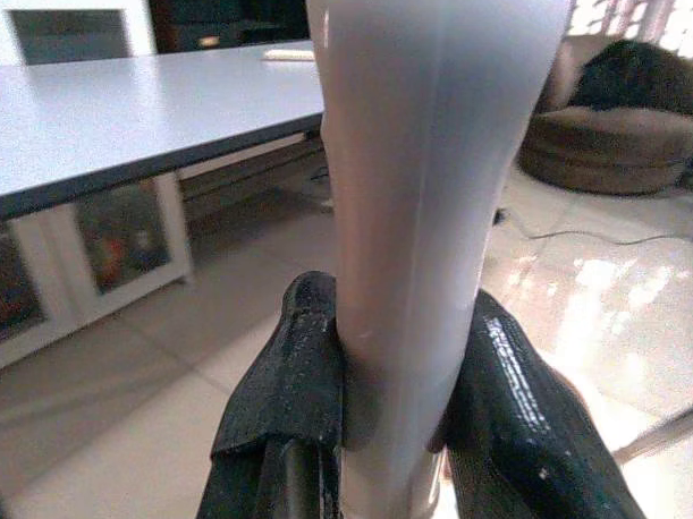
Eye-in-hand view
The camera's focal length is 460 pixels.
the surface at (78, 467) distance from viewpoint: 33 in.
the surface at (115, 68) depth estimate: 34 in.
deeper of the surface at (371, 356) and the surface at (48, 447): The surface at (48, 447).
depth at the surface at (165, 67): 34 in.
